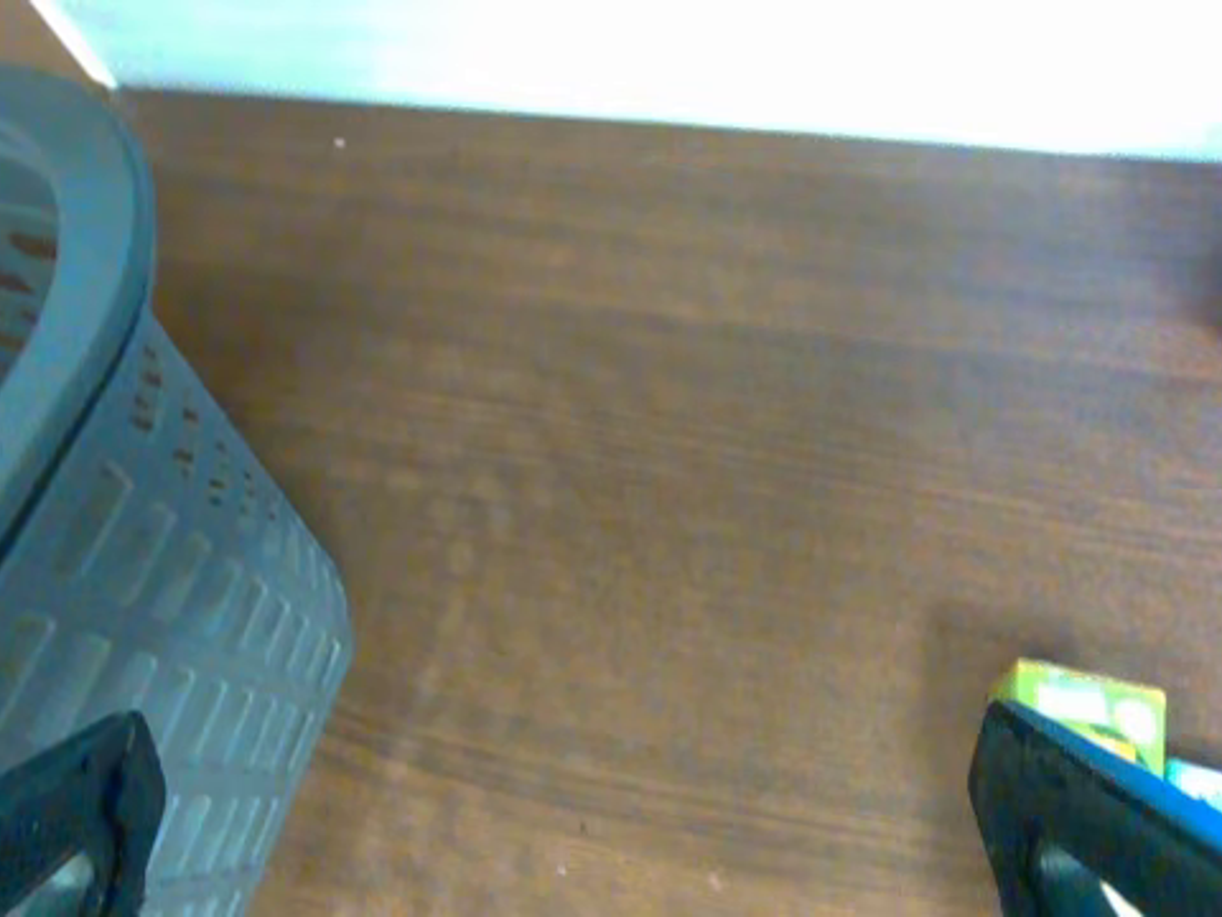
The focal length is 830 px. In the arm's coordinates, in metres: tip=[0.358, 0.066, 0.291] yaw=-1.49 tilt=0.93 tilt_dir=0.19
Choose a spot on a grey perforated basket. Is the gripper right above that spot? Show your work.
Grey perforated basket: pixel (24, 508)
Spot straight below the gripper: (656, 842)
Error right in the image: about -0.103 m
Error up in the image: about 0.045 m
Image right, in the arm's axes = (cos(yaw), sin(yaw)) = (cos(-1.49), sin(-1.49)) = (0.081, -0.997)
Image up, in the arm's axes = (-sin(yaw), cos(yaw)) = (0.997, 0.081)
Move = error right * image right + error up * image up = -0.103 * (0.081, -0.997) + 0.045 * (0.997, 0.081) = (0.037, 0.106) m
Goal = tip + move = (0.358, 0.066) + (0.037, 0.106) = (0.395, 0.172) m
Distance to move = sqrt(0.037^2 + 0.106^2) = 0.112 m
Lined up (within 0.02 m)? 0.112 >= 0.02, so no
